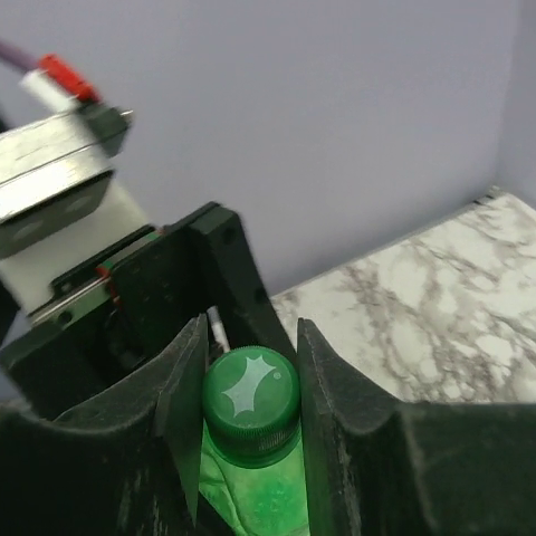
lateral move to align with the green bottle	right by 0.002 metres
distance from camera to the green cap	0.117 metres
